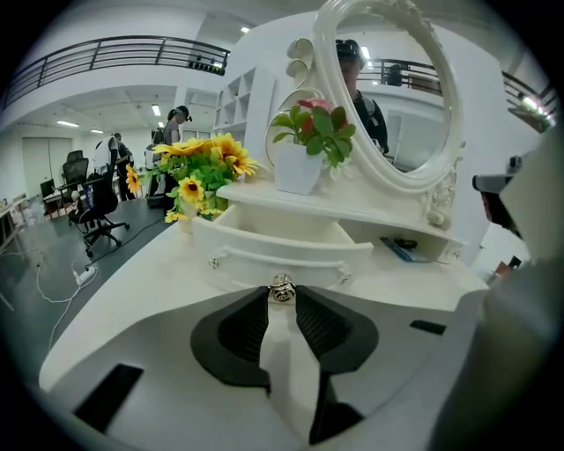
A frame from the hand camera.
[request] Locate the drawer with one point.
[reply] (263, 258)
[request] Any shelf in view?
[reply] yes
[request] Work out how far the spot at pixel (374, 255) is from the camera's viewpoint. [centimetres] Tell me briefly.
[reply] Maybe 25.0 cm.
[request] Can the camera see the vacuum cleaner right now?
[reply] no
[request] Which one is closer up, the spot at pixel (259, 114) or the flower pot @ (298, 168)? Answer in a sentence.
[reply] It's the flower pot @ (298, 168).
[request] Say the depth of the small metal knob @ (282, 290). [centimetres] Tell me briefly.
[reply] Around 10.7 cm.
